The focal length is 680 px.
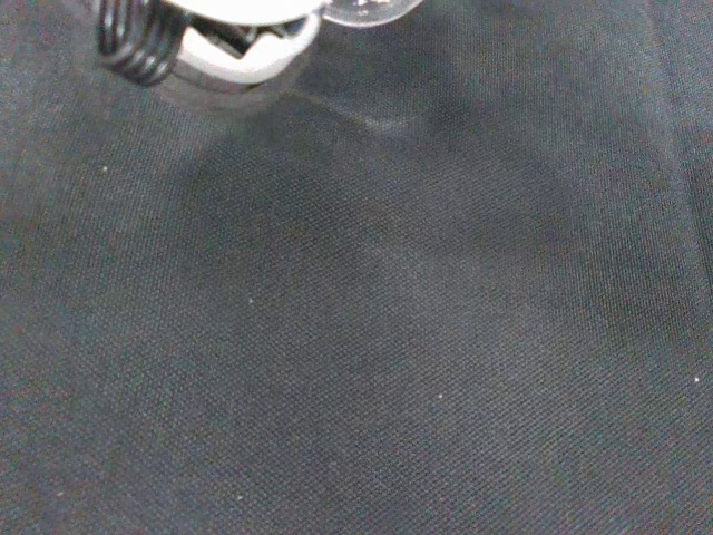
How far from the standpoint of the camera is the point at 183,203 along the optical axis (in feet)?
0.443

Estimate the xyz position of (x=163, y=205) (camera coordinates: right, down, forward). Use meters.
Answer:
(-0.039, -0.012, 0.134)

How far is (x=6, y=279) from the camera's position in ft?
0.403

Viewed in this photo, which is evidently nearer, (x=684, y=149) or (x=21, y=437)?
(x=21, y=437)

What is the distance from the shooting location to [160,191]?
0.135 metres

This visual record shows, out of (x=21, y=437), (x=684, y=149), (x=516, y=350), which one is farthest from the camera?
(x=684, y=149)

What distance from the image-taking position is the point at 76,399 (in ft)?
0.381

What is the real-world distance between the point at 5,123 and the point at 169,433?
0.234 ft

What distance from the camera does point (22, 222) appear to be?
0.420ft

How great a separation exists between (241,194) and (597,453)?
85 millimetres

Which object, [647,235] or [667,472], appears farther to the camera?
[647,235]

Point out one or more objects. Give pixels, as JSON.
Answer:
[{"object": "black coiled cable", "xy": [128, 50]}]

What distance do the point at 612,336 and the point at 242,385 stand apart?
74mm

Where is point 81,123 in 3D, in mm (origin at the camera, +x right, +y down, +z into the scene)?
(-56, -30, 139)

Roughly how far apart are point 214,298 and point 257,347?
0.041ft

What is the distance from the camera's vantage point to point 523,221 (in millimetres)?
147

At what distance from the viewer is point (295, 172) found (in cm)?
14.3

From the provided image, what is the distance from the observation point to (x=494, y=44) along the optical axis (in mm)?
168
